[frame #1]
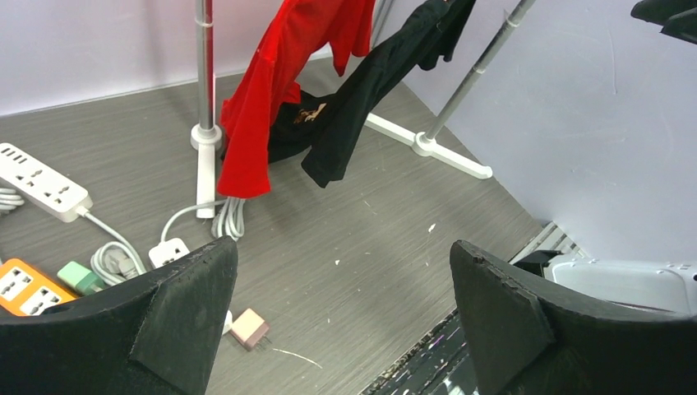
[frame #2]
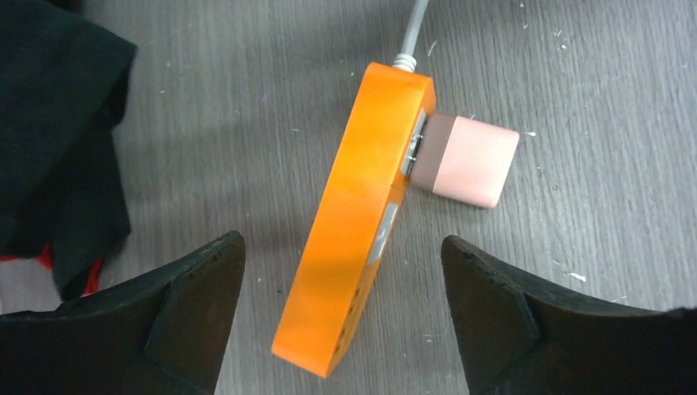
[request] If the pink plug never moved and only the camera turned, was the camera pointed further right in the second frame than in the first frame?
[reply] No
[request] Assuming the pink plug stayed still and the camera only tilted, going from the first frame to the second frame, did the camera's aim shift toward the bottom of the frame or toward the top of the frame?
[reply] Toward the bottom of the frame
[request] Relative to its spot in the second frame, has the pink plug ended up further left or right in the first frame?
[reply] Left
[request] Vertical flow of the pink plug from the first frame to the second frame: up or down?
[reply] Up
